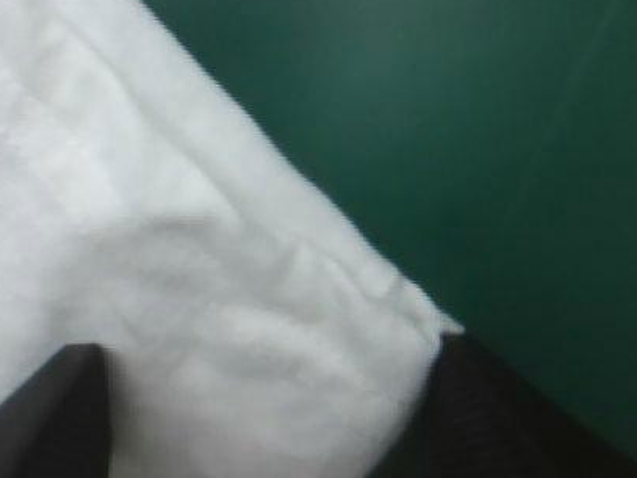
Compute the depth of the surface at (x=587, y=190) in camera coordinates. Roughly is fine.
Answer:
112 millimetres
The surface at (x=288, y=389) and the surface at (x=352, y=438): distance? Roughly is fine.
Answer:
13 millimetres
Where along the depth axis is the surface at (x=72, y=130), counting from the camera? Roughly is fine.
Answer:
101 millimetres
